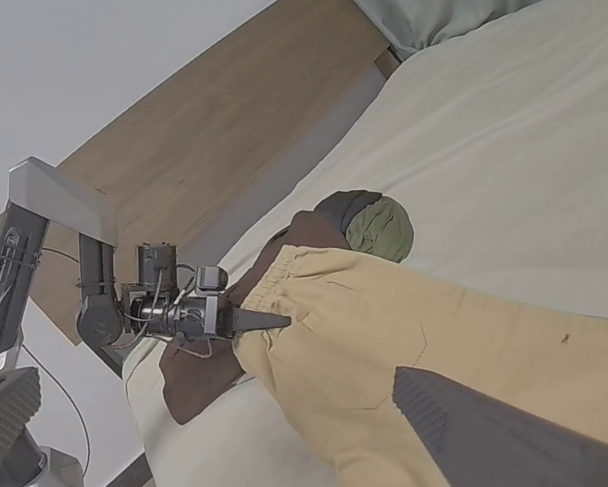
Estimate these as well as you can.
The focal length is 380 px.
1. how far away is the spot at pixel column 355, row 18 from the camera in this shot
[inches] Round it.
roughly 52 inches
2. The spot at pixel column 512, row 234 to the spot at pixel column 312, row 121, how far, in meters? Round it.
roughly 0.89 meters
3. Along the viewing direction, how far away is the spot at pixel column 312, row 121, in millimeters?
roughly 1229 millimeters
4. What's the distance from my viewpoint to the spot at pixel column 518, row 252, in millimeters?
roughly 440 millimeters
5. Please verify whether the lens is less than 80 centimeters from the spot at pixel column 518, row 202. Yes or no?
yes
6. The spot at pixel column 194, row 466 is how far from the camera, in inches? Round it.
roughly 19 inches
